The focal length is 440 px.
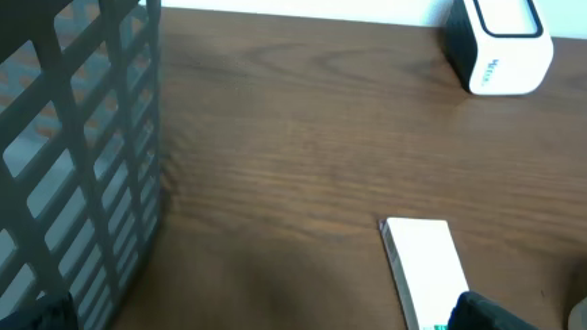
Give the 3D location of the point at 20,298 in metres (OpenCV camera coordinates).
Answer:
(-0.101, 0.050, 0.155)

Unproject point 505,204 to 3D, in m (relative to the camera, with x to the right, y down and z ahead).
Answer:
(0.191, 0.036, 0.413)

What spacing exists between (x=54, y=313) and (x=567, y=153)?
0.502m

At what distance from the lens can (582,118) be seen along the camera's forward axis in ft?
1.660

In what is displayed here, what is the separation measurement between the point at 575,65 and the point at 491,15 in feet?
0.534

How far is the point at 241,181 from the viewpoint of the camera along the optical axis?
396 mm

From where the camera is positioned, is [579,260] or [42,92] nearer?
[42,92]

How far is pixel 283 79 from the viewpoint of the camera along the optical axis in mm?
499

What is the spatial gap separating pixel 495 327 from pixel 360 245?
0.290 metres

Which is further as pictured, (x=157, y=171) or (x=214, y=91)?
(x=214, y=91)

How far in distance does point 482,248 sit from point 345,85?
224 millimetres

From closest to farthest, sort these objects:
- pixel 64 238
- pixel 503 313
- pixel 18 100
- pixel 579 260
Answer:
pixel 503 313
pixel 18 100
pixel 64 238
pixel 579 260

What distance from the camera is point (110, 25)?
0.518 ft

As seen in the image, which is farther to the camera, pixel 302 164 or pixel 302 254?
pixel 302 164

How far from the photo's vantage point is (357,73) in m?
0.520

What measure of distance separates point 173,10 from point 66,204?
463 millimetres

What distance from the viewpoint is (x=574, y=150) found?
469mm

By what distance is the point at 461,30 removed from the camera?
51.3 cm

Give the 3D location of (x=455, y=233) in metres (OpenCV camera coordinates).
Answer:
(0.137, 0.058, 0.387)

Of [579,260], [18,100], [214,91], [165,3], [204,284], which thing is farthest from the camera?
[165,3]

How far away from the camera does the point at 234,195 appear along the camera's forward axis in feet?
1.262

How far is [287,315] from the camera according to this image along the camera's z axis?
0.320m

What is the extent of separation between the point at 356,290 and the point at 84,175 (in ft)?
0.764
